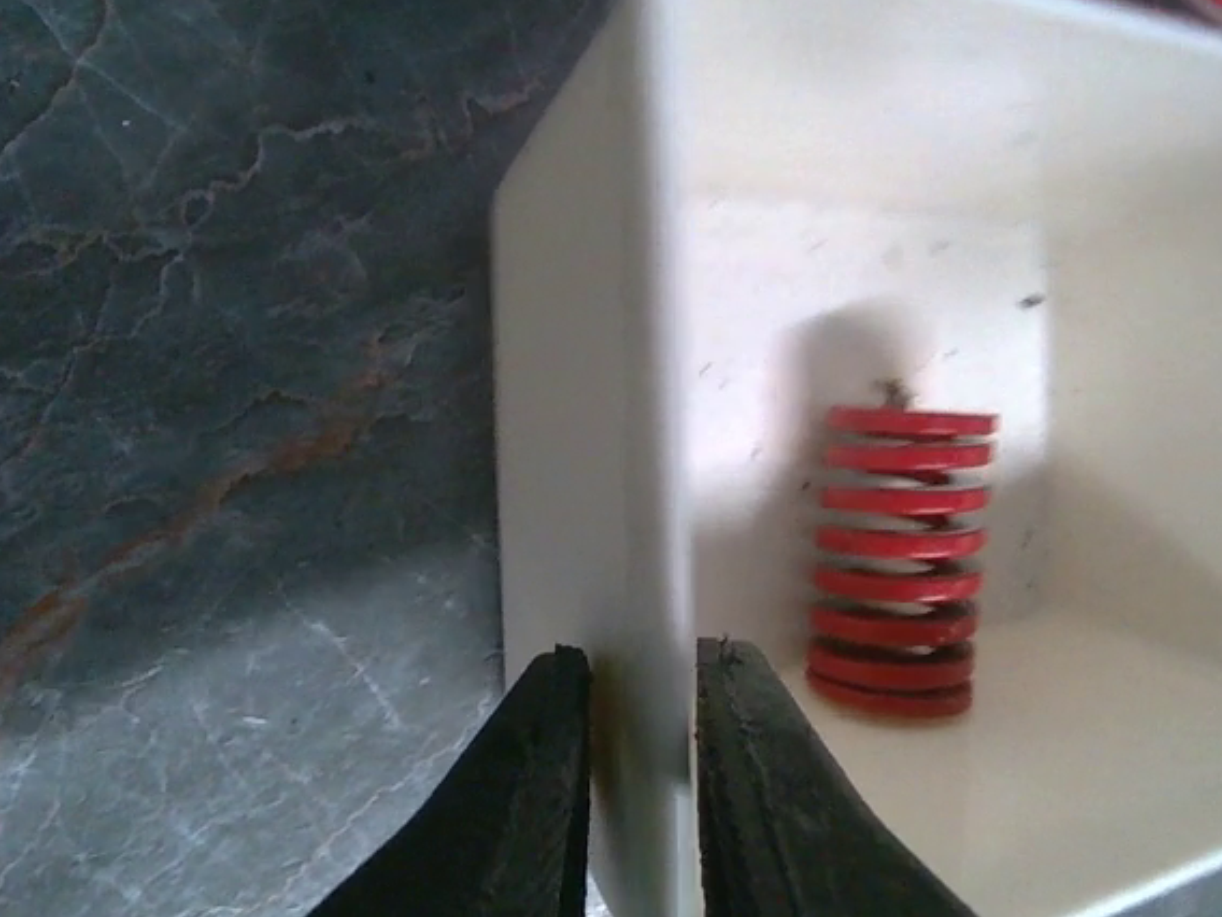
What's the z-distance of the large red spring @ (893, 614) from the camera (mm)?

145mm

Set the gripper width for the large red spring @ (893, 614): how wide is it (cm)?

2.7cm

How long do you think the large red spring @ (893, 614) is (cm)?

5.2cm

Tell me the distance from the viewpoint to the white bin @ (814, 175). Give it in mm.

144mm

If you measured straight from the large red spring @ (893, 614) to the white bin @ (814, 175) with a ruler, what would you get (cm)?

7.7cm

